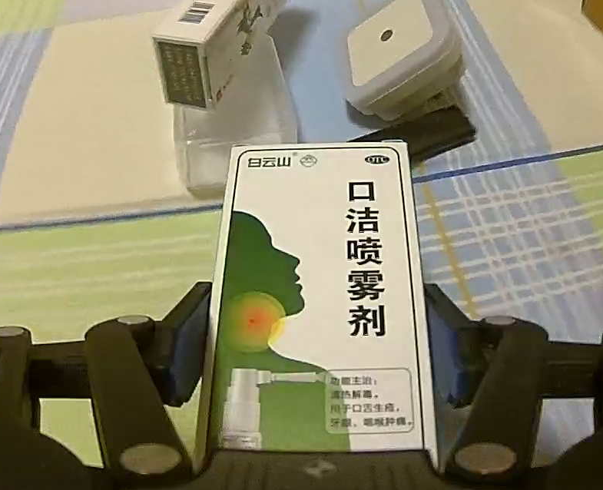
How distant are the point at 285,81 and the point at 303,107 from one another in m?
0.018

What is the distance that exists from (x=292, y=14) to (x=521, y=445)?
336 millimetres

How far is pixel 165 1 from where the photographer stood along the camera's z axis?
365 mm

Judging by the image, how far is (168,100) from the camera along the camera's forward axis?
0.251 m

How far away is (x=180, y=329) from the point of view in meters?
0.118

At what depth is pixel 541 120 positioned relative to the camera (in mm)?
294

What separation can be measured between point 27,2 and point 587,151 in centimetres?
40.0

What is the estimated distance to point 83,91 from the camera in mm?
314

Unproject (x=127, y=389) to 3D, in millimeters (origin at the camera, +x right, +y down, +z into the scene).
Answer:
(-26, 22, 82)

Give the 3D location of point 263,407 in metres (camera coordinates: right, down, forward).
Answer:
(-0.009, 0.037, 0.127)

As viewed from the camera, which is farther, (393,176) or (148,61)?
(148,61)

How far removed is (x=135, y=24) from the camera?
0.350 metres

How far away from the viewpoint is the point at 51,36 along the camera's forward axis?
346 mm

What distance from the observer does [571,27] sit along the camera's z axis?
344 millimetres

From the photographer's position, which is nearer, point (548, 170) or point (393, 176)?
point (393, 176)

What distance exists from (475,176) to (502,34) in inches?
5.07

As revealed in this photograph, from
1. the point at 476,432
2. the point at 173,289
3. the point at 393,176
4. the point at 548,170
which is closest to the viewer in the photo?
the point at 476,432

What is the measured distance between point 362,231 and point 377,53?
0.154 m

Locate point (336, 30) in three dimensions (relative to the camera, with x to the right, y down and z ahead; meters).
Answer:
(0.022, -0.134, 0.342)

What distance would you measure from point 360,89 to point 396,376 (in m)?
0.180

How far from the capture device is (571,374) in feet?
0.298

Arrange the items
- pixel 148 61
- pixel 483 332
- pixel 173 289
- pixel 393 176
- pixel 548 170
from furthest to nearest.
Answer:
1. pixel 148 61
2. pixel 548 170
3. pixel 173 289
4. pixel 393 176
5. pixel 483 332

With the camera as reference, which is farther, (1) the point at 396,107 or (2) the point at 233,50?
(1) the point at 396,107
